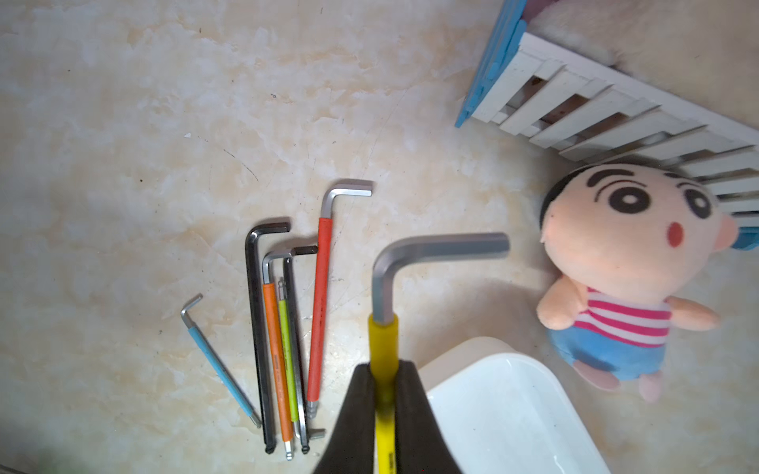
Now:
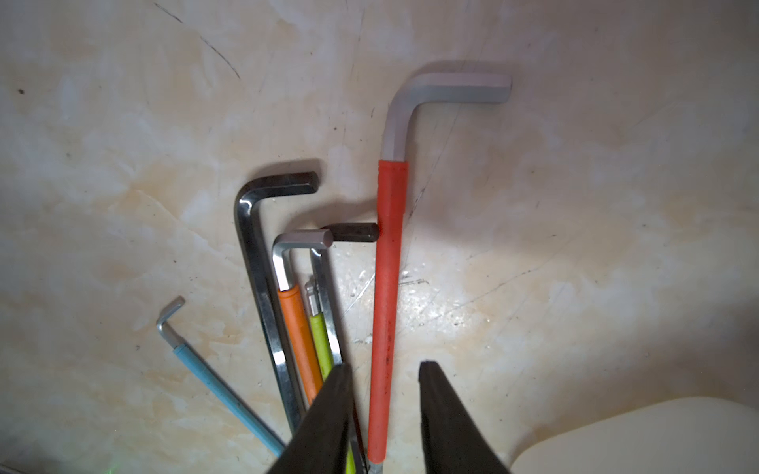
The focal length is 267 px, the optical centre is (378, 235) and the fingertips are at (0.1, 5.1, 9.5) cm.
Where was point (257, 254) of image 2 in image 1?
[254, 264]
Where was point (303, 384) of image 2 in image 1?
[270, 346]
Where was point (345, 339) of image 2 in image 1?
[298, 317]
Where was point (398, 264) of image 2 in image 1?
[328, 268]
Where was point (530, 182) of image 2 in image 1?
[387, 229]
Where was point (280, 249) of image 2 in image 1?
[267, 260]
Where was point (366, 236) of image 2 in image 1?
[312, 251]
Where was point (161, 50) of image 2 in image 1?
[222, 167]
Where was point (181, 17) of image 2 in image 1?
[234, 155]
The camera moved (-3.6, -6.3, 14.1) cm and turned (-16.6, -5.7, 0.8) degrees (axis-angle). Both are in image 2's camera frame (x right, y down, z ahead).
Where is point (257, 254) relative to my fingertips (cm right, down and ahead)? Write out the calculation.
In image 1: (254, 264)
Lens distortion: small
Corrected for the turn = (254, 264) rotated by (16.6, 5.7, -0.8) degrees = (284, 188)
Parallax in y = 188 − 254 = -66 px
Pixels from centre = 188 − 235 = -47 px
Depth = (focal length × move down − pixels from centre × move ahead) ÷ parallax = (267 × (-6.3) − (-47) × 14.1) ÷ (-66) = (-1682.1 − (-662.7)) ÷ (-66) = -1019.4 ÷ (-66) = 15.4 cm
Right of the camera = (x − centre x) × depth ÷ focal length = (257 − 378) × 15.4 ÷ 267 = -7.0 cm
Down from the camera = (y − centre y) × depth ÷ focal length = (254 − 235) × 15.4 ÷ 267 = 1.1 cm
Offset = (right, down, depth) − fingertips = (-7.0, 1.1, 15.4) − (0.1, 5.1, 9.5) = (-7.1, -4.0, 5.9) cm
If I closed now, would that point be between the fingertips? no
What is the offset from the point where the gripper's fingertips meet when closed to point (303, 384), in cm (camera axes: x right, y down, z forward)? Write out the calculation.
In image 1: (270, 346)
Lens distortion: small
Corrected for the turn = (270, 346) rotated by (16.6, 5.7, -0.8) degrees = (307, 262)
Parallax in y = 262 − 384 = -122 px
Pixels from centre = 262 − 235 = 27 px
Depth = (focal length × move down − pixels from centre × move ahead) ÷ parallax = (267 × (-6.3) − 27 × 14.1) ÷ (-122) = (-1682.1 − 380.7) ÷ (-122) = -2062.8 ÷ (-122) = 16.9 cm
Right of the camera ≈ -4.8 cm
Down from the camera ≈ 8.9 cm
Offset = (right, down, depth) − fingertips = (-4.8, 8.9, 16.9) − (0.1, 5.1, 9.5) = (-4.9, 3.8, 7.4) cm
If I closed now, would that point be between the fingertips? no
